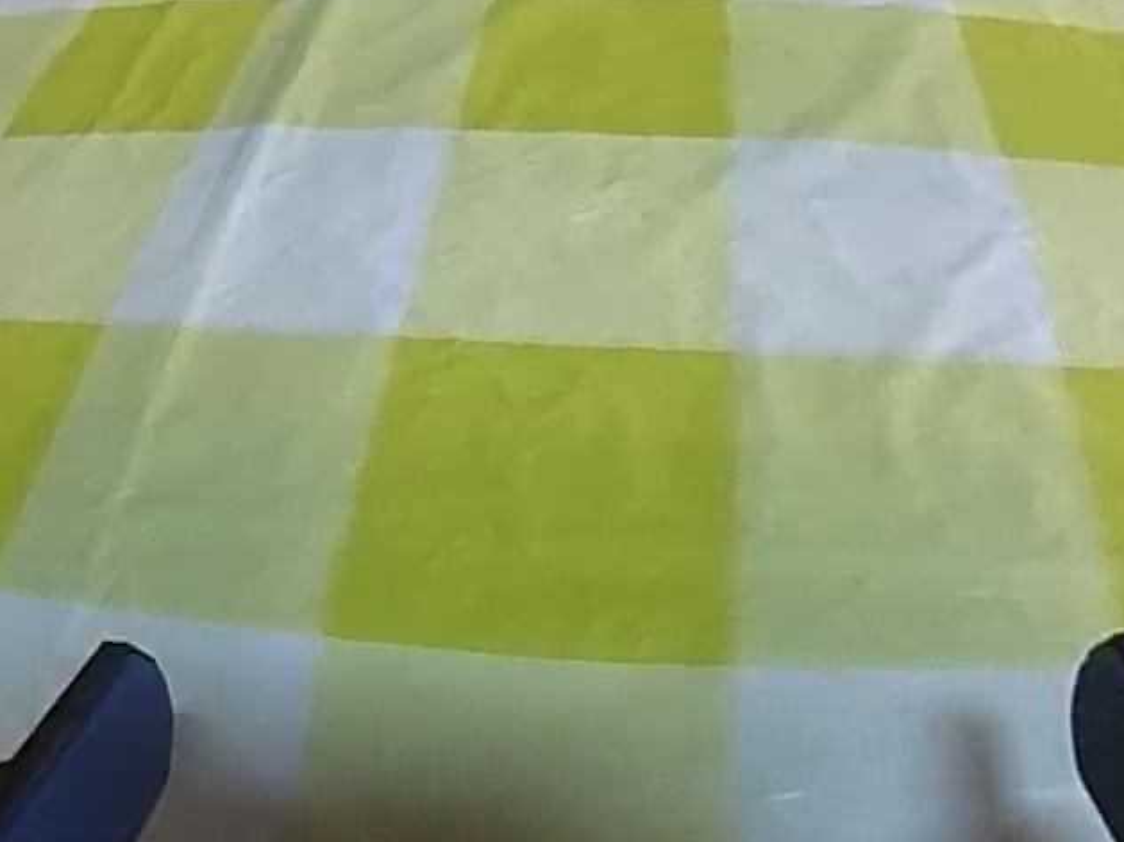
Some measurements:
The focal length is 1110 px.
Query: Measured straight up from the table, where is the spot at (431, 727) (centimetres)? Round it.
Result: 0 cm
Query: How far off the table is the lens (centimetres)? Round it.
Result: 14 cm
